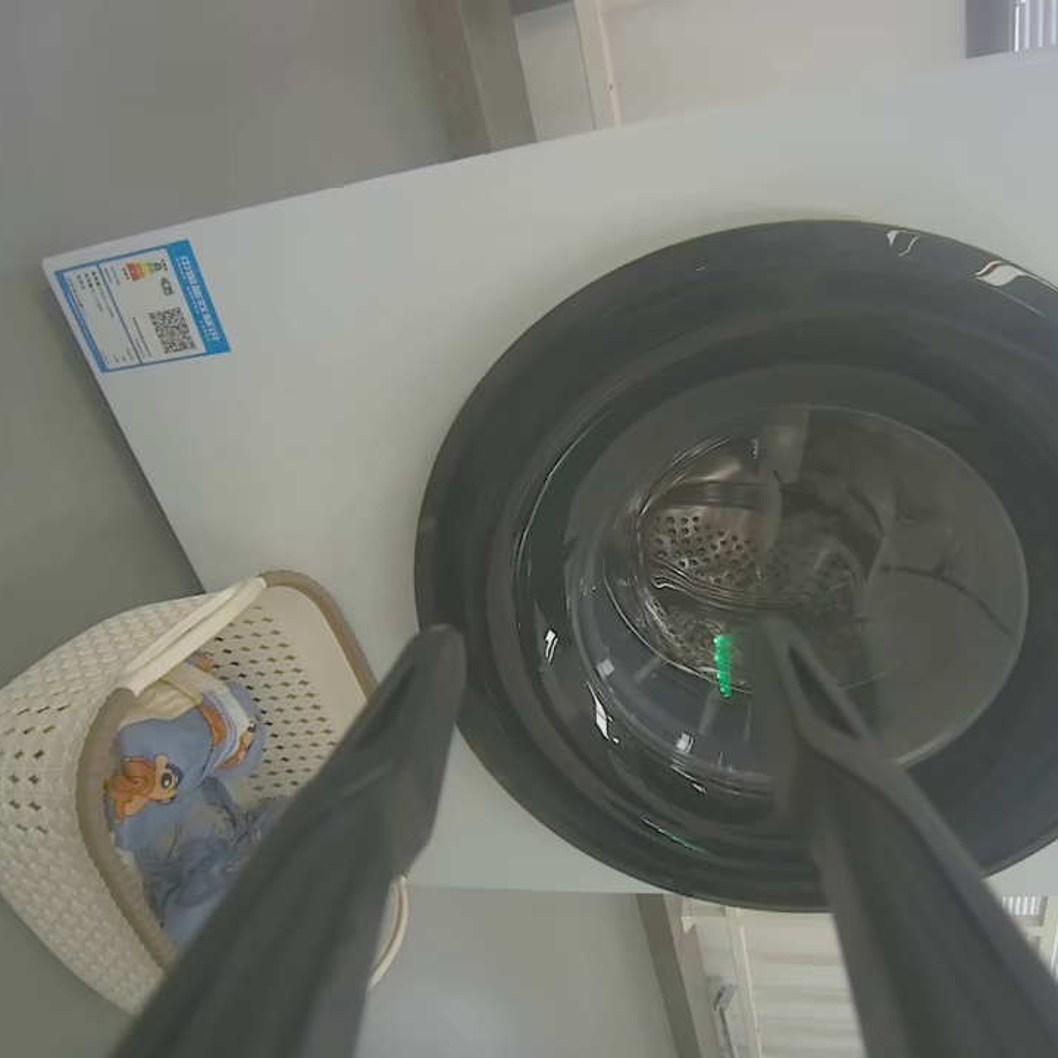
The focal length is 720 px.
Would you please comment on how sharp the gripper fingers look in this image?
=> The gripper fingers look rather soft and blurred.
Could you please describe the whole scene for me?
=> A gripper with two dark fingers is in front of a white front-loading washing machine with a large, dark round door. To the left is a cream woven-style basket holding blue fabric with a cartoon bear on it. The view is tilted, with a plain grey surface around the machine and pale structures in the background.
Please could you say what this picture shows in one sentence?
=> It shows a two-fingered gripper in front of a white washing machine, with a cream laundry basket of blue fabric beside it.
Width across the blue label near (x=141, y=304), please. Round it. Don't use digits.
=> seven centimetres
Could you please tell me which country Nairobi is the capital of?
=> Kenya
